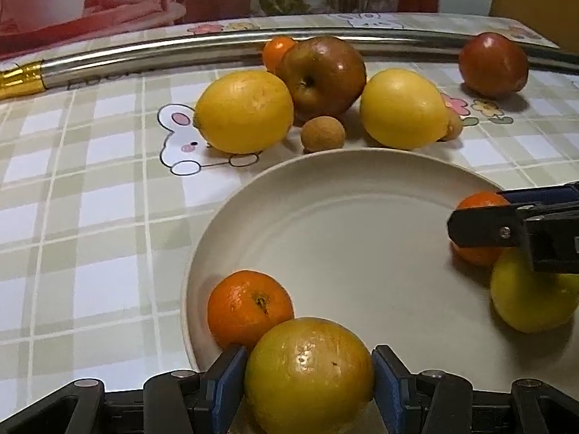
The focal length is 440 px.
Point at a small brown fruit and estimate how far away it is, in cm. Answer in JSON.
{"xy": [322, 133], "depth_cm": 27.3}
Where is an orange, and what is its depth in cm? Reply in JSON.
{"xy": [250, 303], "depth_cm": 16.6}
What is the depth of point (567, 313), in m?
0.17
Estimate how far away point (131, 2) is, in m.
0.58
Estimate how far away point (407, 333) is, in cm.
19.6
